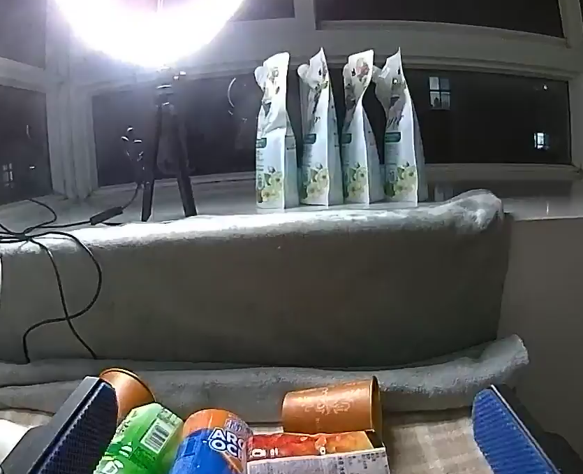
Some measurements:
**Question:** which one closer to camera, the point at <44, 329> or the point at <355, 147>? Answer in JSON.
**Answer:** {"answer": "point at <44, 329>"}

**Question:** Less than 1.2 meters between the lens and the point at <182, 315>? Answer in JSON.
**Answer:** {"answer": true}

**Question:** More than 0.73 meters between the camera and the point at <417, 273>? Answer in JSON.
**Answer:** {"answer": false}

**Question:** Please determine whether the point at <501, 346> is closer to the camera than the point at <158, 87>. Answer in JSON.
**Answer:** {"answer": true}

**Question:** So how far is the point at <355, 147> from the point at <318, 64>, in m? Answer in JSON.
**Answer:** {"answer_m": 0.138}

